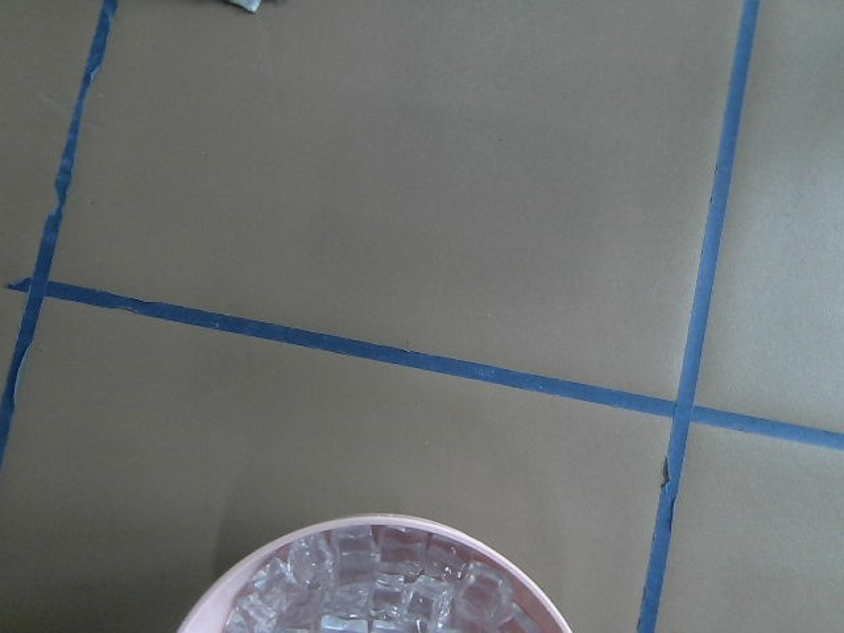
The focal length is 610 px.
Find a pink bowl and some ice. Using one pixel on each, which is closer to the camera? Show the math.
Pink bowl: pixel (215, 605), depth ≈ 29.0 cm
Ice: pixel (402, 543), depth ≈ 32.3 cm
Depths: 29.0 < 32.3
Closer: pink bowl
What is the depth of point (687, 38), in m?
0.39
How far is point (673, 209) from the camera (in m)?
0.38
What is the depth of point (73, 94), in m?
0.39
